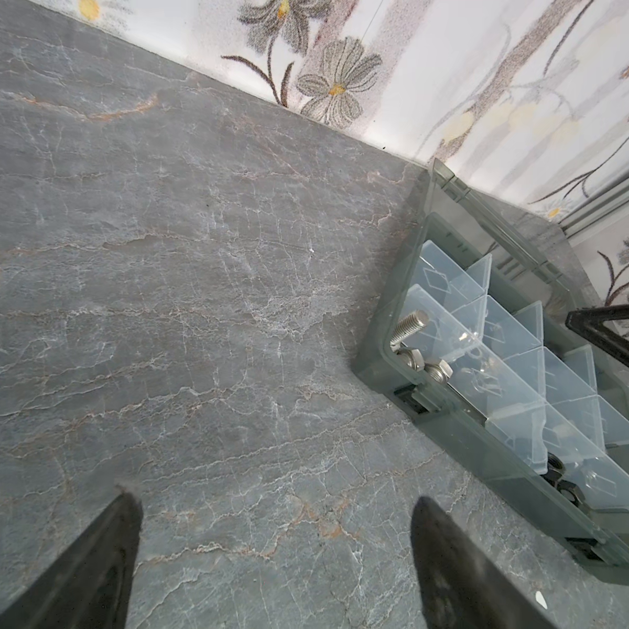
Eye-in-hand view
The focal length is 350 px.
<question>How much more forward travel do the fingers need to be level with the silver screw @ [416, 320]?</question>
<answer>About 6.9 inches</answer>
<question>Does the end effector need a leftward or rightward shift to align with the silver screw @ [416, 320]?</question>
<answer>Right</answer>
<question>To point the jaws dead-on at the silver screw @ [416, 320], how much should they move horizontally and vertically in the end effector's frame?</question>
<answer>4.3 inches right and 1.6 inches down</answer>
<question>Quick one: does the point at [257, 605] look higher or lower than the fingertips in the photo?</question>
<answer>Lower</answer>
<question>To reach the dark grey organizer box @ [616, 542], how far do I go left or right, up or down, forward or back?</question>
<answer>10.2 inches right, 7.1 inches down and 3.9 inches forward</answer>
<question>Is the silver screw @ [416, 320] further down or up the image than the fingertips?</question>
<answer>Up</answer>
